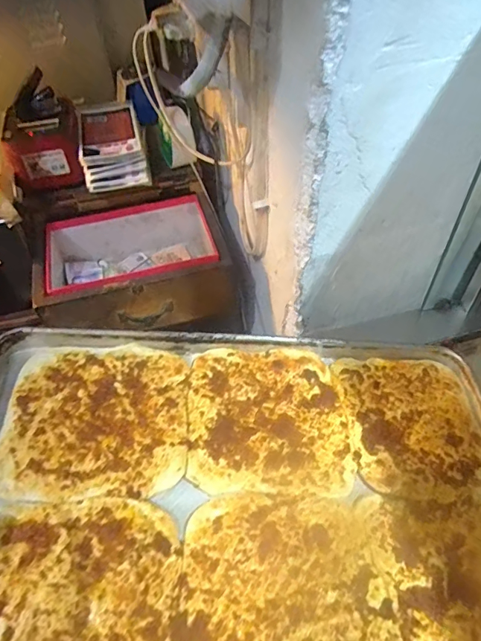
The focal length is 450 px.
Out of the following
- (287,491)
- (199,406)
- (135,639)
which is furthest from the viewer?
(199,406)

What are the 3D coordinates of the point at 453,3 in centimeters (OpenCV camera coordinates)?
(18.9, -28.2, 39.8)

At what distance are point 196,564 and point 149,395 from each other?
0.602 feet

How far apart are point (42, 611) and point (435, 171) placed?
0.60m

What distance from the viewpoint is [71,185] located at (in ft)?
2.78

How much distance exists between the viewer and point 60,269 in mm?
883

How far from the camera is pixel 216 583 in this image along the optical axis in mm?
403

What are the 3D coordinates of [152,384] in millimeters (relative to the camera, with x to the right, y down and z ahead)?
(-103, 74, 522)

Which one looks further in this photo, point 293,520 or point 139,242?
point 139,242

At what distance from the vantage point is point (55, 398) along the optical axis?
49.6 centimetres

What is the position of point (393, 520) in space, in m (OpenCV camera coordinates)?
(0.161, 0.211, 0.470)

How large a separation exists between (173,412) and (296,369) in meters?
0.17

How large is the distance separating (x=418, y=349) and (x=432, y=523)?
23.9 centimetres

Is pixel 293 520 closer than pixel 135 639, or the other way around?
pixel 135 639

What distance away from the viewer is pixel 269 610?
39.6cm

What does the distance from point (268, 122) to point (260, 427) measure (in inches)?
15.38

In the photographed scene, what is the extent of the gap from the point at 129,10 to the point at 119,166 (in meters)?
0.50

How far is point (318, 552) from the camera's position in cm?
43.4

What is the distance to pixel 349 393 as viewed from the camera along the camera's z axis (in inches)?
22.21

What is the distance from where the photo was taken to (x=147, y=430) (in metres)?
0.49

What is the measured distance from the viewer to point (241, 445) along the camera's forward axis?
0.50 meters

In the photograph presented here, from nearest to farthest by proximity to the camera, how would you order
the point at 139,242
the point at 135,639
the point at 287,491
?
the point at 135,639
the point at 287,491
the point at 139,242

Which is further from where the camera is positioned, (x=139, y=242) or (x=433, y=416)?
(x=139, y=242)
